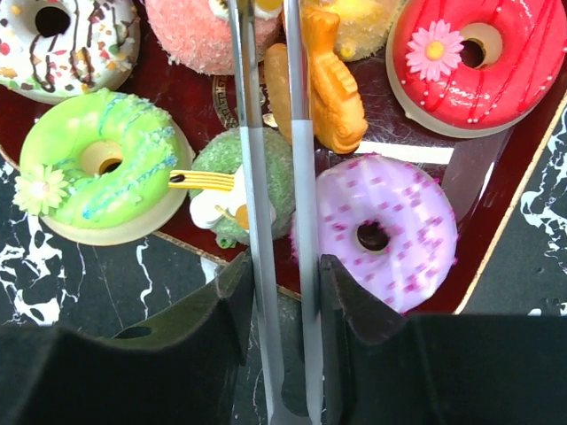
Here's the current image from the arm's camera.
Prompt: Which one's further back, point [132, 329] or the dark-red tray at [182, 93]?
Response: the dark-red tray at [182, 93]

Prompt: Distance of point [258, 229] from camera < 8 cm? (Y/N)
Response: N

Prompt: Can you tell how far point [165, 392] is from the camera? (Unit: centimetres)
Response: approximately 5.5 cm

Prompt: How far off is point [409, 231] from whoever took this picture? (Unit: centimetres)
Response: approximately 15.0 cm

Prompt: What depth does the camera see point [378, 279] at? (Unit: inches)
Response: approximately 6.0 in

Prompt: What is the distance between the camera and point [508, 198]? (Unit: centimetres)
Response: approximately 15.6 cm

